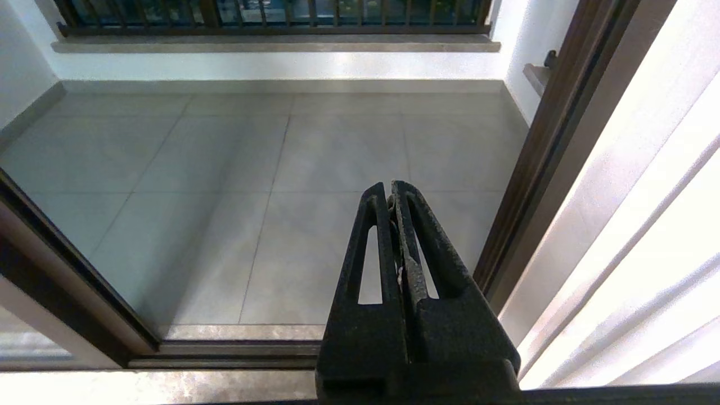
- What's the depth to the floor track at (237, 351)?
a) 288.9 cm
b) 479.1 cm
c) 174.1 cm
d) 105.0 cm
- d
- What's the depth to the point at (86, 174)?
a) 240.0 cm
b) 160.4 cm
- b
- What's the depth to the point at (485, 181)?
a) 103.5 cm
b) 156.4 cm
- b
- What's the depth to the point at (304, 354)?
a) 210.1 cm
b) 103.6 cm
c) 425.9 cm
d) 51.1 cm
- b
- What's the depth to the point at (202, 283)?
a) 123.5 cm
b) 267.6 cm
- a
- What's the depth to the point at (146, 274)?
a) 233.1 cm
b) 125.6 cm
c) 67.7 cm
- b
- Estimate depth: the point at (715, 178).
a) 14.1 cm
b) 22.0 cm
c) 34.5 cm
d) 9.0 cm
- c
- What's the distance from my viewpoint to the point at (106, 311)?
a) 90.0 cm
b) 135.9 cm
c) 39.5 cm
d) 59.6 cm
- a
